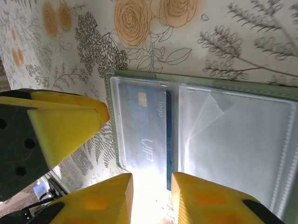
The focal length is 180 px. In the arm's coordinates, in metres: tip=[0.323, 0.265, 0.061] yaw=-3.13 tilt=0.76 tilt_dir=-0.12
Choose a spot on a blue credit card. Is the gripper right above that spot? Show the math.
Blue credit card: at (144, 135)
Where the gripper would land: (199, 145)
Offset right in the picture ~ -0.052 m
Offset up in the picture ~ -0.009 m, ignoring height (the point only appears above the landing spot because of the viewpoint)
Picture right, in the arm's axes = (cos(yaw), sin(yaw)) = (cos(-3.13), sin(-3.13)) = (-1.000, -0.012)
Picture up, in the arm's axes = (-sin(yaw), cos(yaw)) = (0.012, -1.000)
Move = offset right * picture right + offset up * picture up = -0.052 * (-1.000, -0.012) + (-0.009) * (0.012, -1.000) = (0.052, 0.010) m
Target = tip + move = (0.323, 0.265) + (0.052, 0.010) = (0.375, 0.275) m
Length of the move = sqrt(0.052**2 + 0.010**2) = 0.053 m
Lined up (within 0.02 m)? 0.053 >= 0.02, so no
